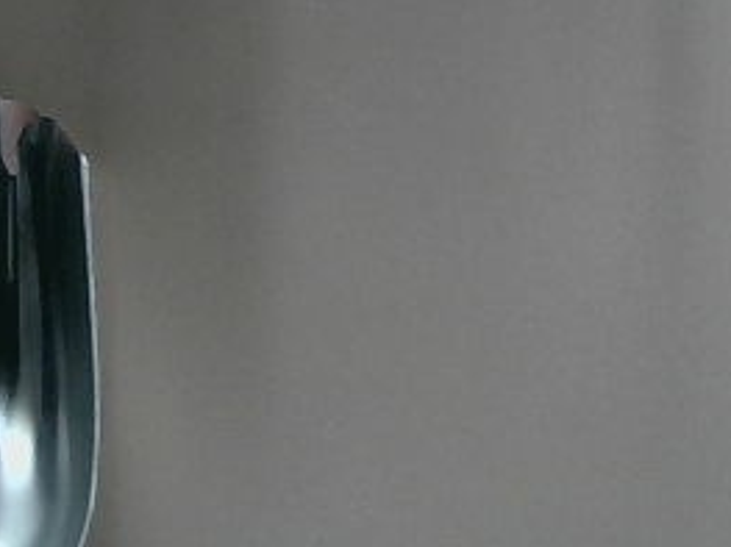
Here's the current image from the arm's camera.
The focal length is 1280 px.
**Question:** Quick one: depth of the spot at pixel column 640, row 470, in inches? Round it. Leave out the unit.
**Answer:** 14

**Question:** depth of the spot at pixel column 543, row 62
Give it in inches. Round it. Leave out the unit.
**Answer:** 14

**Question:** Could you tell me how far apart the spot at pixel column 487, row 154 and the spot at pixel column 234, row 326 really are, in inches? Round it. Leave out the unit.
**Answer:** 3

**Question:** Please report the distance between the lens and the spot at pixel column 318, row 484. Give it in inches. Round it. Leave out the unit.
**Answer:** 14

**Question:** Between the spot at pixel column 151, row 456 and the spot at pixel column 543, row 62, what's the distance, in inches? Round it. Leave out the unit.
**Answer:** 6

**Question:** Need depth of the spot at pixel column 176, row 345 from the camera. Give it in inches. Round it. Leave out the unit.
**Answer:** 14

